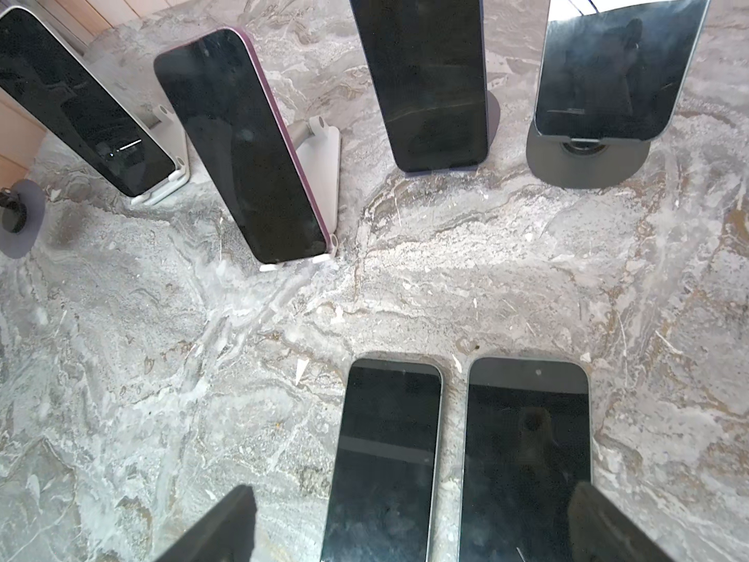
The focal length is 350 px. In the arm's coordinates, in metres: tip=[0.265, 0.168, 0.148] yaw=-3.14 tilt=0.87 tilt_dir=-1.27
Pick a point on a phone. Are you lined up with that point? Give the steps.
Phone: pixel (375, 543)
Going straight down, the gripper lands at: (478, 470)
Offset right in the picture ≈ -0.068 m
Offset up in the picture ≈ -0.040 m
Picture right, in the arm's axes = (cos(yaw), sin(yaw)) = (cos(-3.14), sin(-3.14)) = (-1.000, -0.002)
Picture up, in the arm's axes = (-sin(yaw), cos(yaw)) = (0.002, -1.000)
Move = offset right × picture right + offset up × picture up = -0.068 × (-1.000, -0.002) + (-0.040) × (0.002, -1.000) = (0.068, 0.040) m
Target = tip + move = (0.265, 0.168) + (0.068, 0.040) = (0.333, 0.208) m
Distance to move = √(0.068² + 0.040²) = 0.079 m
Lined up (within 0.02 m)? 0.079 ≥ 0.02, so no
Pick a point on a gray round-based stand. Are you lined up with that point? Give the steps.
Gray round-based stand: pixel (596, 165)
Going straight down, the gripper lands at: (478, 470)
Offset right in the picture ≈ 0.096 m
Offset up in the picture ≈ 0.189 m
Picture right, in the arm's axes = (cos(yaw), sin(yaw)) = (cos(-3.14), sin(-3.14)) = (-1.000, -0.002)
Picture up, in the arm's axes = (-sin(yaw), cos(yaw)) = (0.002, -1.000)
Move = offset right × picture right + offset up × picture up = 0.096 × (-1.000, -0.002) + 0.189 × (0.002, -1.000) = (-0.096, -0.189) m
Target = tip + move = (0.265, 0.168) + (-0.096, -0.189) = (0.169, -0.021) m
Distance to move = √((-0.096)² + (-0.189)²) = 0.212 m
Lined up (within 0.02 m)? 0.212 ≥ 0.02, so no
